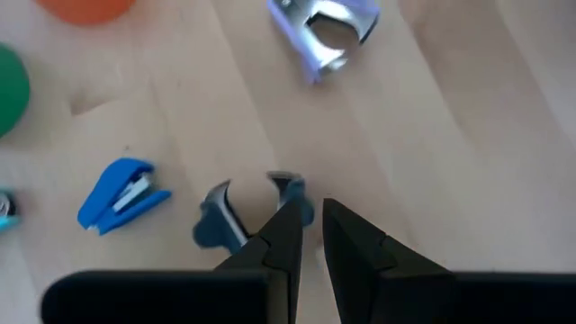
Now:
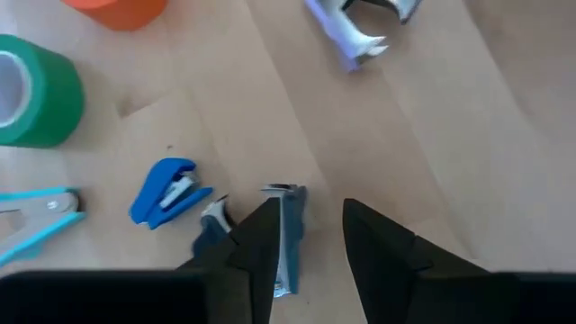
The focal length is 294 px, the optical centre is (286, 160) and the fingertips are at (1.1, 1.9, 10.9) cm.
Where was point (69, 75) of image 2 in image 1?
[14, 65]
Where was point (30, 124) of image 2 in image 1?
out of view
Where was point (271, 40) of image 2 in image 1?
[238, 48]
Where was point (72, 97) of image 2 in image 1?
[15, 90]
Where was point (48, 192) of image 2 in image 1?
out of view
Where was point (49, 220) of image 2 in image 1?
out of view
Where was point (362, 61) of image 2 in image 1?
[323, 74]
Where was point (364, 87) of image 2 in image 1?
[324, 98]
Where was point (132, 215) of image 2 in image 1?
[80, 219]
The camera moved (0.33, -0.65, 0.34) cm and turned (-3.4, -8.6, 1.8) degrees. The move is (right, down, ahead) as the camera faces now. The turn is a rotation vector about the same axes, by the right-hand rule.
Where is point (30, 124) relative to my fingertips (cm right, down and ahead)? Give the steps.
Match in image 1: out of view, so can't triangulate
Depth by eye ≈ 15.4 cm
Right of the camera ≈ -13.6 cm
Down from the camera ≈ -1.9 cm
Offset = (right, down, depth) − fingertips = (-13.6, -1.9, 15.4) − (1.1, 1.9, 10.9) = (-14.7, -3.8, 4.5) cm
Between the fingers? no
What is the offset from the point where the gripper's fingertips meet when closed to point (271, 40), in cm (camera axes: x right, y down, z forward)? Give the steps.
Match in image 1: (238, 48)
Lens distortion: small
Corrected for the turn = (238, 48) rotated by (3.4, 8.6, -1.8) degrees = (278, 30)
Shift in y = 30 − 40 = -10 px
Pixels from centre = 30 − 160 = -130 px
Depth = (focal length × move down − pixels from centre × move ahead) / shift = (294 × (-0.65) − (-130) × 0.34) / (-10) = (-191.1 − (-44.2)) / (-10) = -146.9 / (-10) = 14.7 cm
Right of the camera = (x − centre x) × depth / focal length = (271 − 286) × 14.7 / 294 = -0.8 cm
Down from the camera = (y − centre y) × depth / focal length = (40 − 160) × 14.7 / 294 = -6.0 cm
Offset = (right, down, depth) − fingertips = (-0.8, -6.0, 14.7) − (1.1, 1.9, 10.9) = (-1.9, -7.9, 3.8) cm
Between the fingers? no
